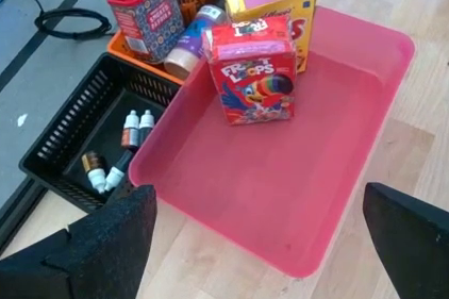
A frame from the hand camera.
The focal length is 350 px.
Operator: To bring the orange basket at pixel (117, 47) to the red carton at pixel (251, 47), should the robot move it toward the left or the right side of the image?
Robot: right
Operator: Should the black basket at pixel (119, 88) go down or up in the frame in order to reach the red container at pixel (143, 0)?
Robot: up
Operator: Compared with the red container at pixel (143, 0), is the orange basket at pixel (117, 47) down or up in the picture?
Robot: down
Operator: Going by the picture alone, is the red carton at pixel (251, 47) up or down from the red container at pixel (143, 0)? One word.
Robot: down
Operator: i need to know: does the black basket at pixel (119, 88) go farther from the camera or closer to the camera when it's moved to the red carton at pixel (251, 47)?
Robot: closer
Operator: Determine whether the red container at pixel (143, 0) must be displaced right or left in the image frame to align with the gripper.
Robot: right
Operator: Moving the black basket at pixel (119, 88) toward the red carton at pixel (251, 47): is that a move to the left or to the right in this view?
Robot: right
